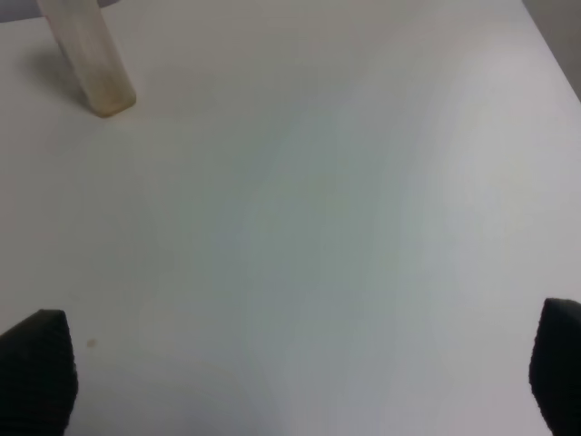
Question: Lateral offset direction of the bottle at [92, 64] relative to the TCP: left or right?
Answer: left

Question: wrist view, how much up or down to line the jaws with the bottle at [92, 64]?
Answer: up: 1.9 cm

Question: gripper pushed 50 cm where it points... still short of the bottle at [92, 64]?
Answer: no

